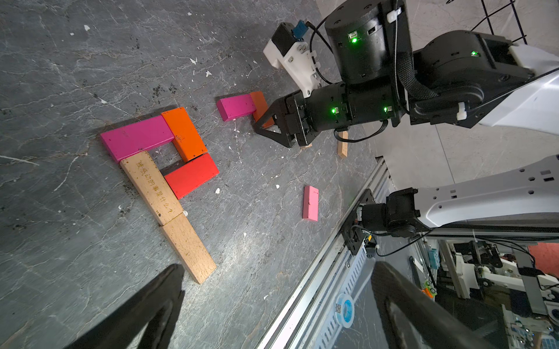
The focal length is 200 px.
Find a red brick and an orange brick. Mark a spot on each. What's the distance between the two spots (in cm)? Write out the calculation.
Red brick: pixel (192, 175), depth ≈ 23.1 cm
Orange brick: pixel (184, 134), depth ≈ 23.6 cm
Offset across the image ≈ 4.8 cm
Depth offset = 23.6 - 23.1 = 0.5 cm
Total distance = sqrt(offset across the image^2 + depth offset^2) = sqrt(4.8^2 + 0.5^2) = 4.8 cm
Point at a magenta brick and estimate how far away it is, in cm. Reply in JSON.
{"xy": [137, 137], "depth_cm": 20.2}
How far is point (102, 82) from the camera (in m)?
0.203
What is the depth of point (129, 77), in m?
0.221
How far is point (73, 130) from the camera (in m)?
0.182
